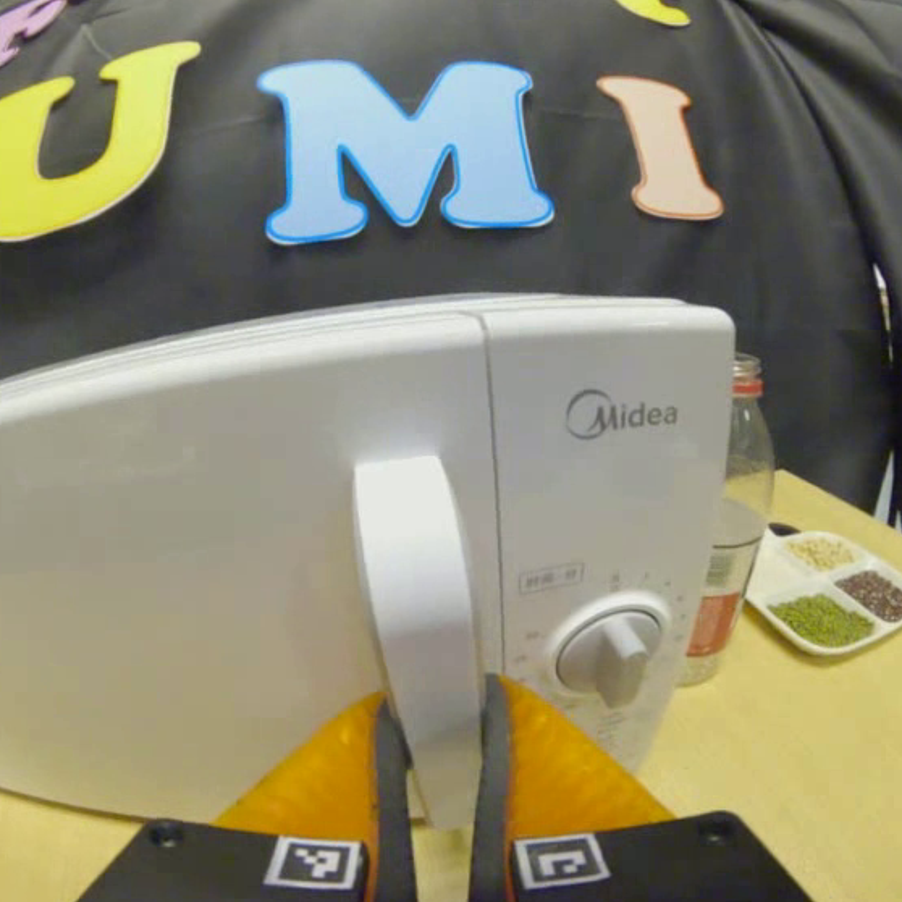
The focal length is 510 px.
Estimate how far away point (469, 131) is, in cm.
51.9
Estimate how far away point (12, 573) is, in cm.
11.0
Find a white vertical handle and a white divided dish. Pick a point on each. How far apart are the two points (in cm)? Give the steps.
White vertical handle: pixel (417, 618), depth ≈ 9.9 cm
White divided dish: pixel (834, 592), depth ≈ 31.8 cm
Offset across the image ≈ 33.0 cm
Depth offset = 31.8 - 9.9 = 21.9 cm
Straight-line distance = sqrt(offset across the image^2 + depth offset^2) = sqrt(33.0^2 + 21.9^2) = 39.6 cm
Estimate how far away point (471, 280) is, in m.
0.599
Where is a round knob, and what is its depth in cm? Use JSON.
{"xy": [611, 650], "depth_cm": 14.3}
